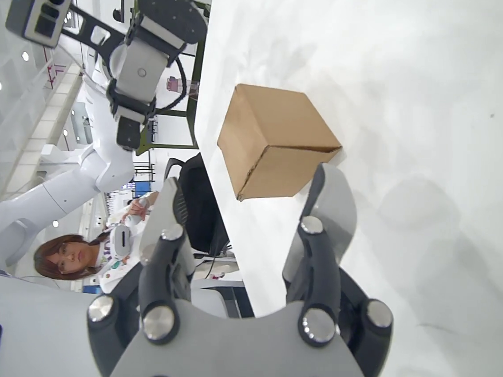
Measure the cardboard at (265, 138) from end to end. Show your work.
Real size ≈ 12.4 cm
Opposite edges: (233, 92), (301, 188)
Size in the image = √((301 − 233)² + (188 − 92)²) = 118 px
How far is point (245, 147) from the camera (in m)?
0.190
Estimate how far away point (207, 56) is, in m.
0.536
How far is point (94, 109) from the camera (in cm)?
36.3
